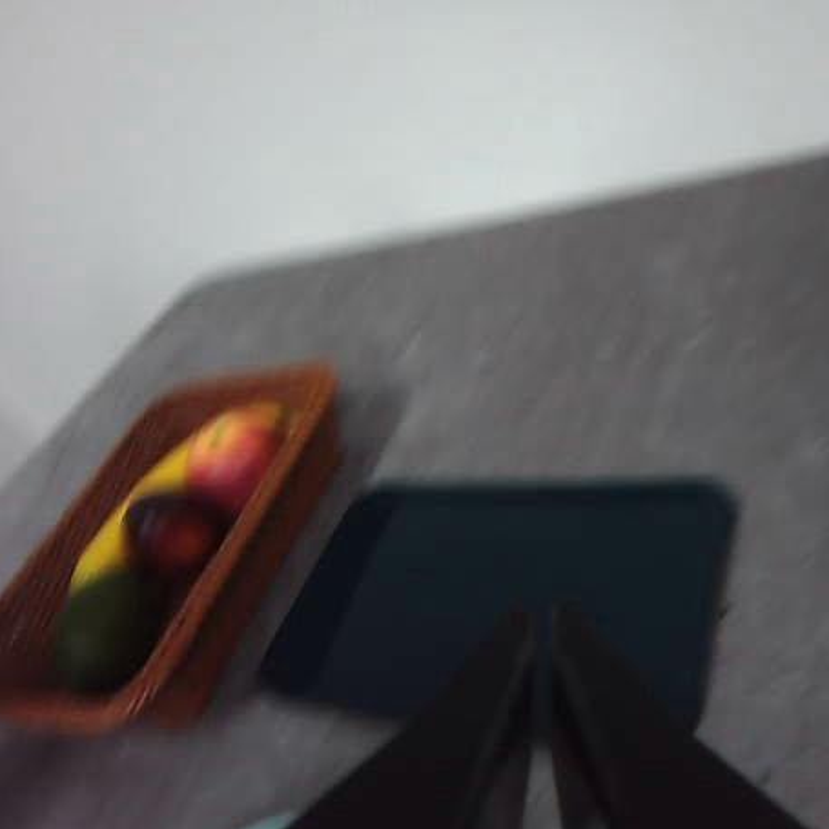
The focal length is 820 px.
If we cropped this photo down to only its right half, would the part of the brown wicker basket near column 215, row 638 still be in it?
no
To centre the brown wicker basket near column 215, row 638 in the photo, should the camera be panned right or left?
left
